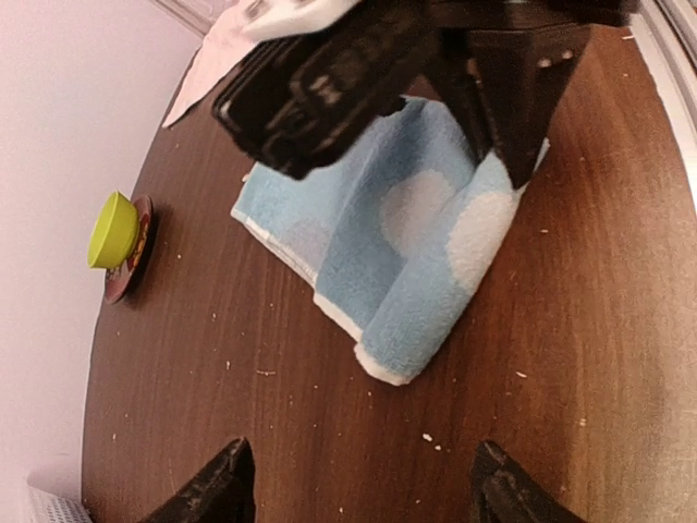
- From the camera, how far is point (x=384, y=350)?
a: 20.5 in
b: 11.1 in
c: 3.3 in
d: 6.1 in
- d
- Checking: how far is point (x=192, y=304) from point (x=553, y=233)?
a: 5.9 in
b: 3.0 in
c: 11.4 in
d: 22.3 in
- c
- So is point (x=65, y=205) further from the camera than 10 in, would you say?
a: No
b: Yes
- b
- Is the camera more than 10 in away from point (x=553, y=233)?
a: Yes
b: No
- b
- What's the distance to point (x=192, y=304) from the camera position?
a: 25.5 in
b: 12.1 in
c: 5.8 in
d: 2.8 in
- b
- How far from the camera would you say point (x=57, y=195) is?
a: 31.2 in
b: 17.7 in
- b
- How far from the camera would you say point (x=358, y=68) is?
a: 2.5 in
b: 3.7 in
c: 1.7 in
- a
